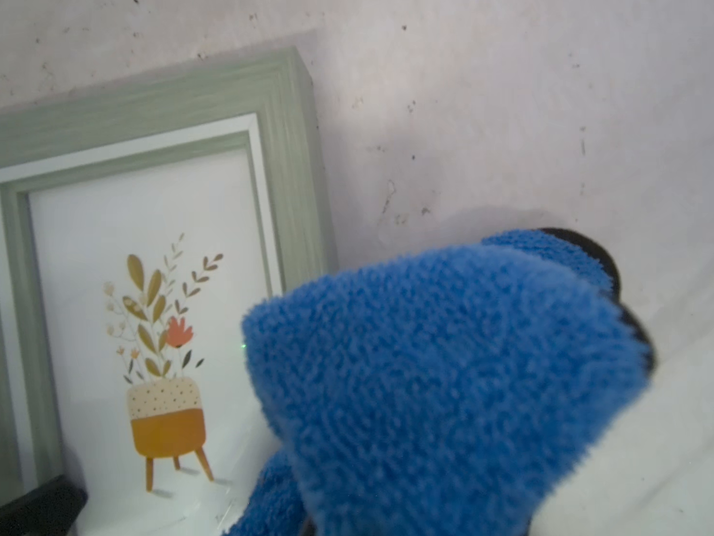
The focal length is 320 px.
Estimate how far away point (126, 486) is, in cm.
13.4
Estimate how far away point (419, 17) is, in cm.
12.3
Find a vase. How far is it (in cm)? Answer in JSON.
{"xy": [165, 403], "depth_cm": 13.2}
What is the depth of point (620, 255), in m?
0.118
